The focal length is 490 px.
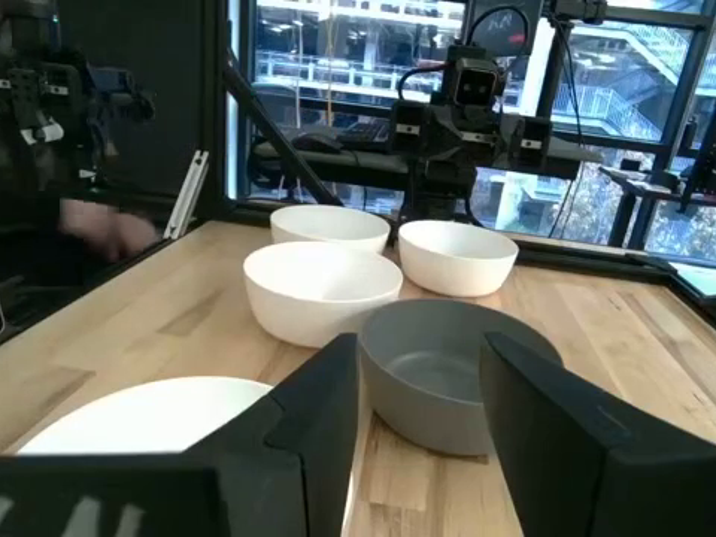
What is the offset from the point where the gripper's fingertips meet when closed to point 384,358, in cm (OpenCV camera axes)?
(0.8, 5.9, 30.7)

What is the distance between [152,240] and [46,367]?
0.338 m

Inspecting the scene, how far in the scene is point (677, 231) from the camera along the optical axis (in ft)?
11.298

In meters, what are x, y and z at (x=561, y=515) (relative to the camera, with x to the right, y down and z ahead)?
(0.029, 0.036, 0.068)

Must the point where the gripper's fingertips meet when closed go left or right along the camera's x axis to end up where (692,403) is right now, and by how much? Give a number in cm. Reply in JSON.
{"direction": "right", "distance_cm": 29.8}

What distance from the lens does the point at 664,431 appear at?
0.060 meters

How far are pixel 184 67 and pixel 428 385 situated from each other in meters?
0.651

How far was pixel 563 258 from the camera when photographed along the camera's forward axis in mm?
771

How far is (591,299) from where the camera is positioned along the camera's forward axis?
65.2cm

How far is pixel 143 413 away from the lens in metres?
0.280

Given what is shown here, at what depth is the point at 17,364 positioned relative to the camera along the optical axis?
39.0 centimetres

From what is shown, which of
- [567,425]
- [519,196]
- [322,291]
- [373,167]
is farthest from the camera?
[519,196]

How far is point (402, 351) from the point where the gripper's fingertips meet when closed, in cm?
32.8

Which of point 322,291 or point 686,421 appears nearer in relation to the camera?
point 686,421

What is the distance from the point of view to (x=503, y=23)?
1176 mm

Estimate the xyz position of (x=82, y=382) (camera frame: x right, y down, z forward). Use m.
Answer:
(-0.211, 0.087, 0.376)

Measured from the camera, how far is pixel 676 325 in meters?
0.601

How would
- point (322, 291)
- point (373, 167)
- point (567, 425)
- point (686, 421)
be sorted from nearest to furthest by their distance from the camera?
1. point (567, 425)
2. point (686, 421)
3. point (322, 291)
4. point (373, 167)

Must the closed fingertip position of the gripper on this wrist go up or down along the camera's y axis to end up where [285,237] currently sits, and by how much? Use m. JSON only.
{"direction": "up", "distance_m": 0.056}

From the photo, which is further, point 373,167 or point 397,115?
point 373,167

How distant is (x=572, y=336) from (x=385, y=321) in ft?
0.832

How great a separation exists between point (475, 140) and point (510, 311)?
0.693 feet

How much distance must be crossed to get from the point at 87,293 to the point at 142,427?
292 mm

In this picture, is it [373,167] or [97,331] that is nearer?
[97,331]

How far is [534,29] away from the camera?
106.4 centimetres

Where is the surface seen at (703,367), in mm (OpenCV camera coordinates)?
(373, 107, 502)

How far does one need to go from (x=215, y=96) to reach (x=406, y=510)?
2.078 ft
